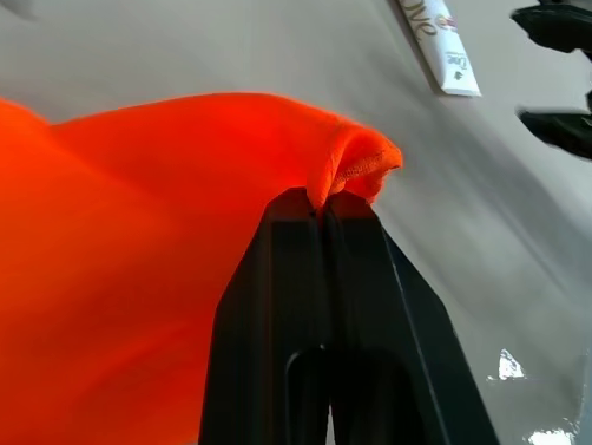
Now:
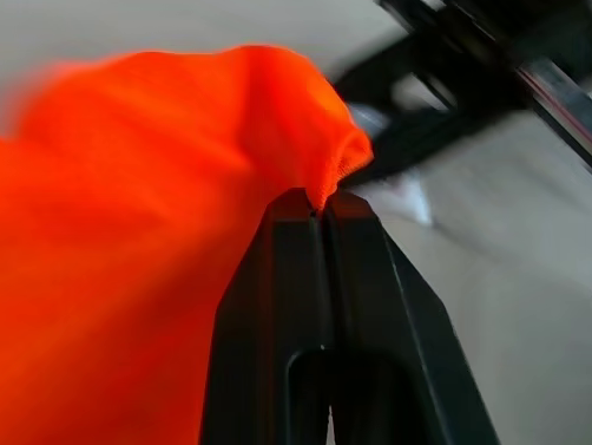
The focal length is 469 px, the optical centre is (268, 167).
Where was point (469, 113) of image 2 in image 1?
moved
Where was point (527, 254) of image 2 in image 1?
[516, 313]
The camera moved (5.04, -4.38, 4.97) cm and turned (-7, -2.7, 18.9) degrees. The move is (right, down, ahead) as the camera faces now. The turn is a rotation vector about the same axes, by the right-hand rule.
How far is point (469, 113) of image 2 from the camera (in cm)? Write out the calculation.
In image 1: it moved, so can't triangulate
Depth by eye ≈ 16.7 cm
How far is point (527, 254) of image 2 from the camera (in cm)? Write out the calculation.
In image 1: (516, 313)
Lens distortion: small
With the camera's turn undone = (516, 313) rotated by (7, 2.7, -18.9) degrees = (565, 165)
Parallax in y = 165 − 254 = -89 px
Pixels from centre = 165 − 167 = -2 px
Depth = (focal length × move down − pixels from centre × move ahead) / parallax = (469 × (-4.38) − (-2) × 4.97) / (-89) = (-2054.22 − (-9.94)) / (-89) = -2044.28 / (-89) = 23.0 cm
